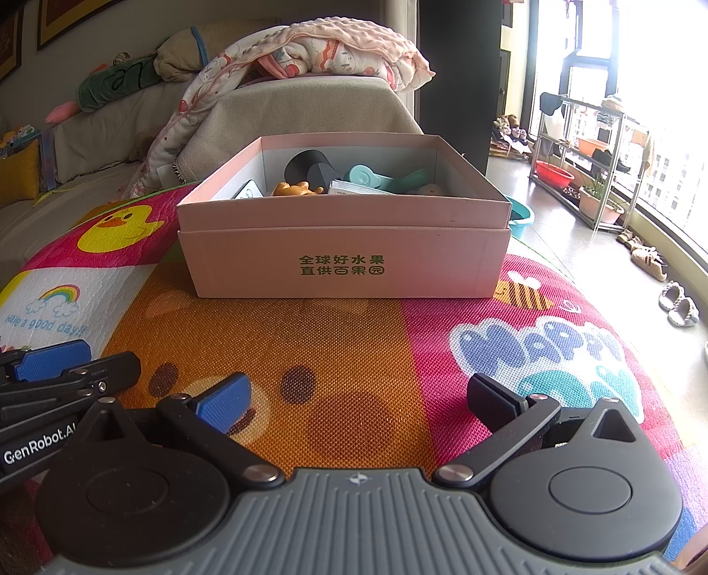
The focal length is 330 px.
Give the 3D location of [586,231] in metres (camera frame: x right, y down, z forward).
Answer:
(1.347, -0.394, 1.580)

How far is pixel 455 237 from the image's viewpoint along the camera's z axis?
0.585 feet

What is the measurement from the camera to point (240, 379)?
0.380 ft

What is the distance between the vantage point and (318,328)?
0.607ft

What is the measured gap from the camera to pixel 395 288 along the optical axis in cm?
19.9

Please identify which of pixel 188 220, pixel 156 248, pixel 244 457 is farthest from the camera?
pixel 156 248

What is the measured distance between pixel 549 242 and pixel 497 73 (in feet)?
3.107

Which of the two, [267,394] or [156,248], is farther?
[156,248]

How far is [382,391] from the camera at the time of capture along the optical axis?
0.152 m

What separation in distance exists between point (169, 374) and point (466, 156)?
1012mm

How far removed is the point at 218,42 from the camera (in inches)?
29.03

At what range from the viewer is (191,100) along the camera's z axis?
16.91 inches

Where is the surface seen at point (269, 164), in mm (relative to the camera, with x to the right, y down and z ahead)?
(-95, -143, 326)

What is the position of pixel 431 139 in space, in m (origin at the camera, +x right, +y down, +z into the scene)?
(0.077, -0.167, 0.313)

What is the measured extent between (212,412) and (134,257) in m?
0.235

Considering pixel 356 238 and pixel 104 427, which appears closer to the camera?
pixel 104 427

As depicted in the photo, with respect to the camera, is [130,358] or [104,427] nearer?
[104,427]

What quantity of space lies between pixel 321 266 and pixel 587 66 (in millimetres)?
2902

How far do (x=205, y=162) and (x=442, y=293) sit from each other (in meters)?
0.378

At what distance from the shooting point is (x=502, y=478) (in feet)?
0.173

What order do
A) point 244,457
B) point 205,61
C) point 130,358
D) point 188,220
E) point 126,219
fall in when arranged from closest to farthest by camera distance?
1. point 244,457
2. point 130,358
3. point 188,220
4. point 126,219
5. point 205,61

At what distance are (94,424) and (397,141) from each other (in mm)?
341

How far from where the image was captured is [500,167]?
2453mm
